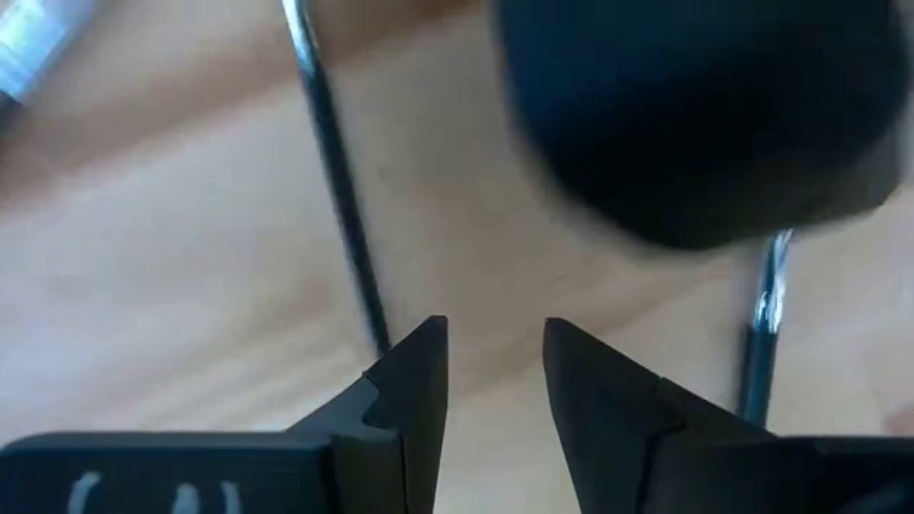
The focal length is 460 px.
To reach the thin dark brush at (336, 180), the hand has to go left.
The TCP, moving up or down in the tool frame to center on the thin dark brush at (336, 180), needs to go 33 mm up.
The distance from the camera to the thin dark brush at (336, 180) is 123 mm.
